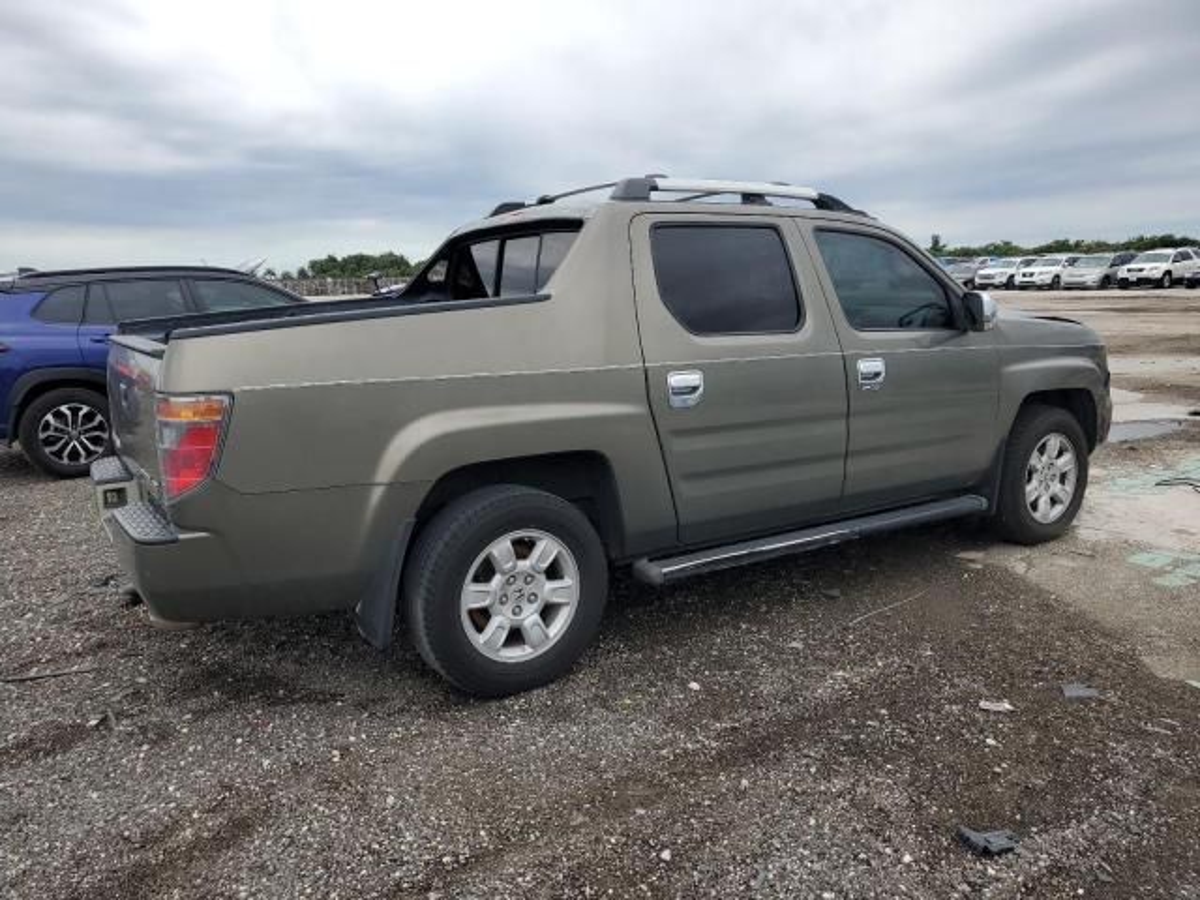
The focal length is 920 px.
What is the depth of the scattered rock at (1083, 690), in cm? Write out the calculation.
Opposite edges: (1062, 691), (1098, 691)
Real size: about 13.5 cm
Size in the image = 1098 - 1062 = 36 px
Distance from the camera = focal length * real size / size in the image = 920 * 13.5 / 36 = 345.0 cm
